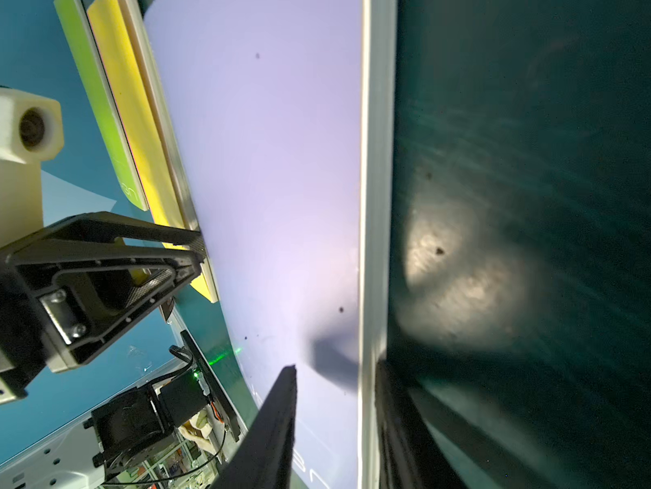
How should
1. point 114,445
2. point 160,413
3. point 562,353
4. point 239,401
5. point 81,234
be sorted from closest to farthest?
point 562,353, point 81,234, point 239,401, point 114,445, point 160,413

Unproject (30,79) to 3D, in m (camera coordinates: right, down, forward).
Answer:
(-0.448, -0.233, 0.411)

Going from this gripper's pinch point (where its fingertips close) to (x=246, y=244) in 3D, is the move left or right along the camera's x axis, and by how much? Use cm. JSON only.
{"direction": "left", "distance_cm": 3.8}

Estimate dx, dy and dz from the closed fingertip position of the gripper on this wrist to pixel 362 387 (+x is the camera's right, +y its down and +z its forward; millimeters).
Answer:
(11, -3, -4)

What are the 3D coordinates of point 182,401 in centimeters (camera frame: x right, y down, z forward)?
(-22.1, 22.6, 43.3)

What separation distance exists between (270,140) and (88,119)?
57.1 centimetres

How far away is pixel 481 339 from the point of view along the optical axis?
63 millimetres

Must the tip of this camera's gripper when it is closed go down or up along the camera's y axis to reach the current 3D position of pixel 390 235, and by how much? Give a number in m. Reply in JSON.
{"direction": "up", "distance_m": 0.050}

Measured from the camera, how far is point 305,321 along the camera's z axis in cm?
11.1

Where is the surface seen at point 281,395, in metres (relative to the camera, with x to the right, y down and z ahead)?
(-0.013, 0.042, 0.084)

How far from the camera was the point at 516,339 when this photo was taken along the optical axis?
0.057 metres

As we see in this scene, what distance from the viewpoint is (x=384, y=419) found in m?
0.074

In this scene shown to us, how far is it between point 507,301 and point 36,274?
0.606ft

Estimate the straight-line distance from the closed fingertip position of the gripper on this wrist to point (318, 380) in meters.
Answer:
0.028

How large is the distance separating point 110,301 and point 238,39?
0.144 meters

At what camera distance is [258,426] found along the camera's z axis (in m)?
0.074

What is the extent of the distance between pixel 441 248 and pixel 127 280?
0.542 feet

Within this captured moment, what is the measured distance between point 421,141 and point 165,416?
51.6 centimetres

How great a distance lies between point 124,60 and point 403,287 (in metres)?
0.220

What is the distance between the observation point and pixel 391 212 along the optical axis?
0.065 m

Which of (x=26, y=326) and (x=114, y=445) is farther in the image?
(x=114, y=445)

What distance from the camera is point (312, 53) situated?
6.0cm

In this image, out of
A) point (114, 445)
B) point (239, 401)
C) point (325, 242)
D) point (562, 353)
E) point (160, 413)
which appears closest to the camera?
point (562, 353)

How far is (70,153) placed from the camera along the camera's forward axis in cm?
47.1

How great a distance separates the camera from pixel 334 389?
0.115m

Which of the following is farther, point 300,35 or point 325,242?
point 325,242

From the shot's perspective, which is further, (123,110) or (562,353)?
(123,110)
